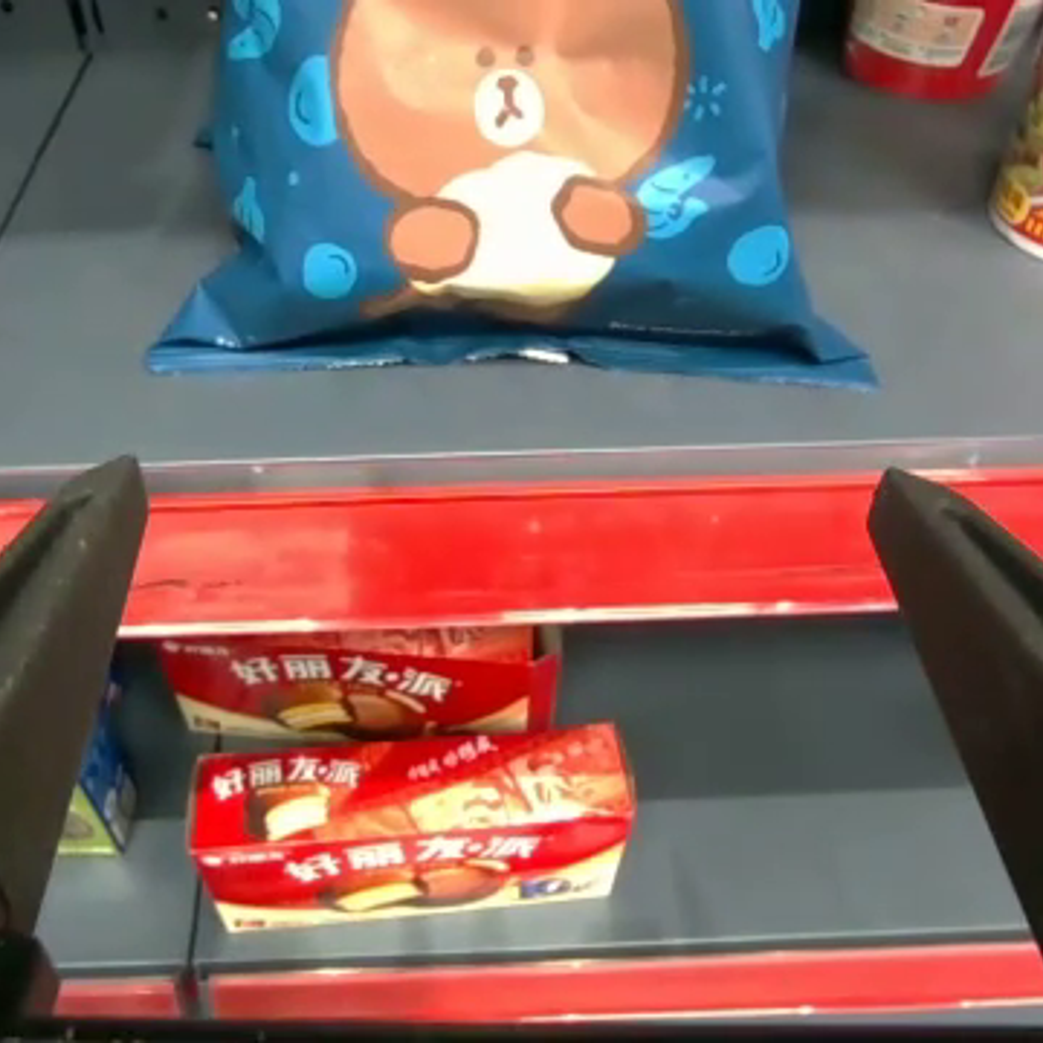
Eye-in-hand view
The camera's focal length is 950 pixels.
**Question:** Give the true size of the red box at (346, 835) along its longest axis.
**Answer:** Maybe 23.2 centimeters.

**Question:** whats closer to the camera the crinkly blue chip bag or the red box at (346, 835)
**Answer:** It looks like the crinkly blue chip bag is nearer.

